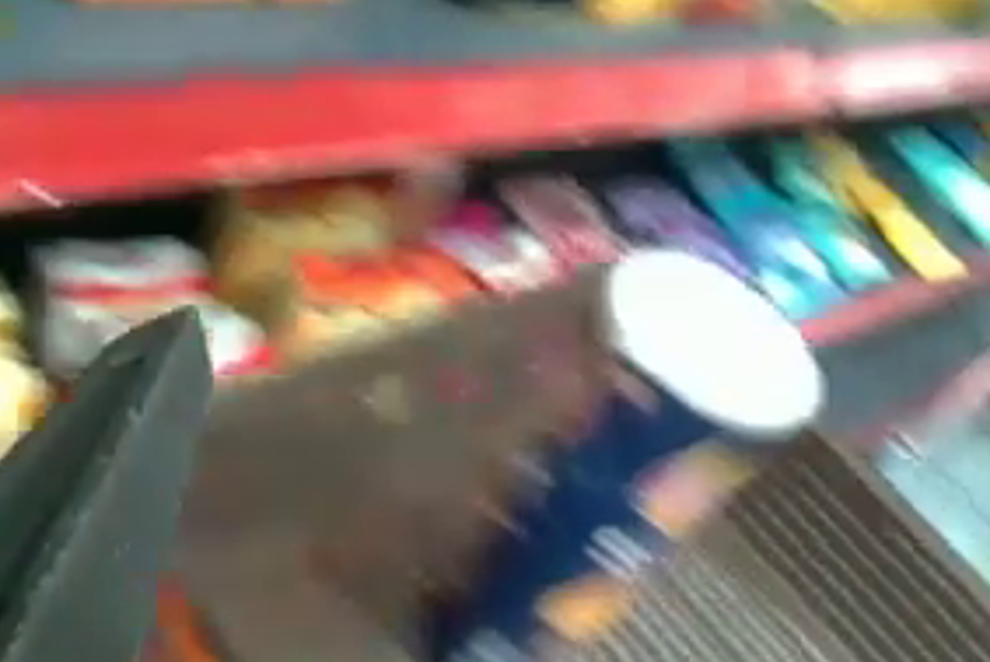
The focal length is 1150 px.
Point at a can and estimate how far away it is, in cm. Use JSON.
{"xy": [722, 383], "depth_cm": 36.9}
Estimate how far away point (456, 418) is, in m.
0.536
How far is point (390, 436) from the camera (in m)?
0.504
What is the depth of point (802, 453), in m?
0.600
